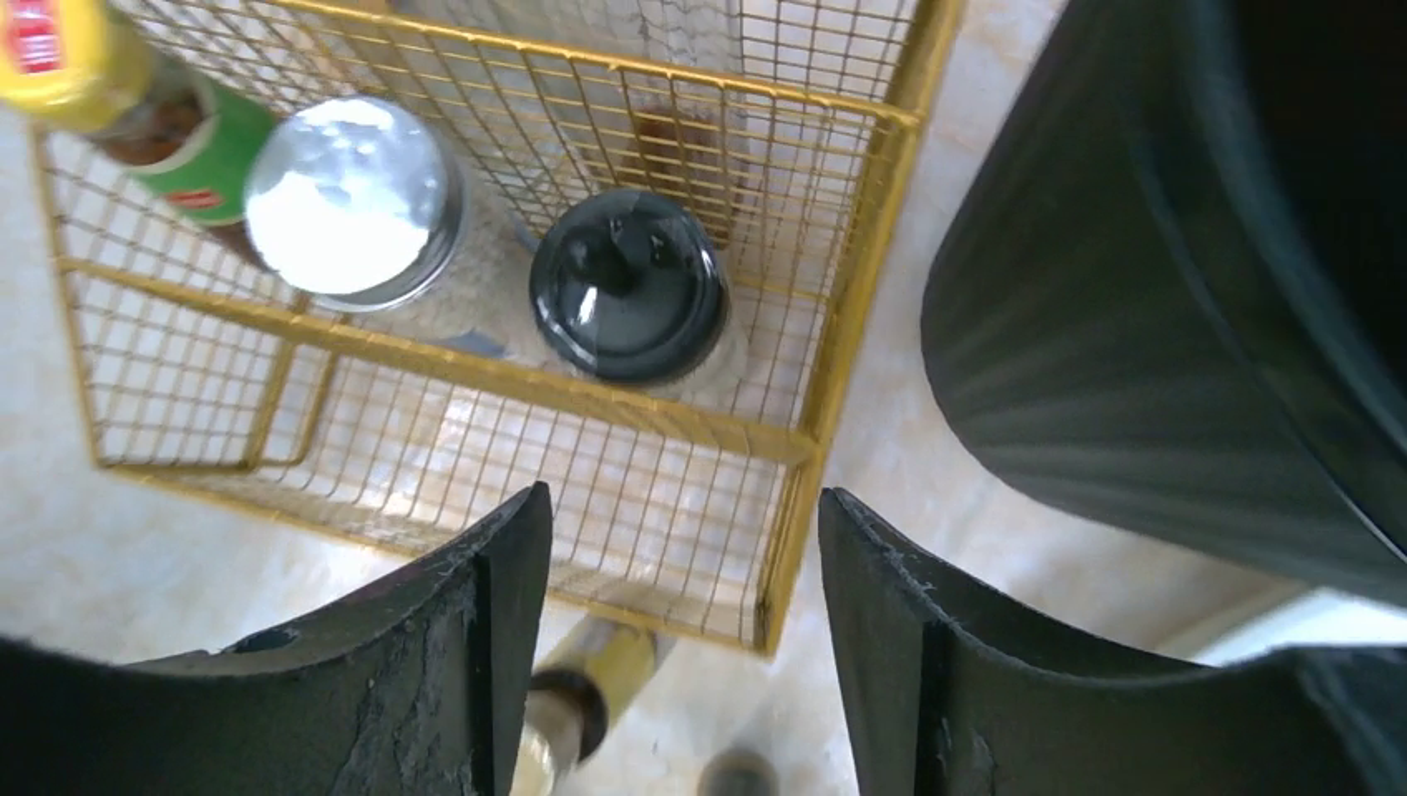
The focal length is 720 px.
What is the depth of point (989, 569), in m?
0.349
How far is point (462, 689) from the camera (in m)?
0.091
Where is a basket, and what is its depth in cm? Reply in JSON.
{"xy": [359, 431], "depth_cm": 37.9}
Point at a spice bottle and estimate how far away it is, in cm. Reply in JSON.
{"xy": [90, 78], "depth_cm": 15.8}
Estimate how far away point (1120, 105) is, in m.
0.111
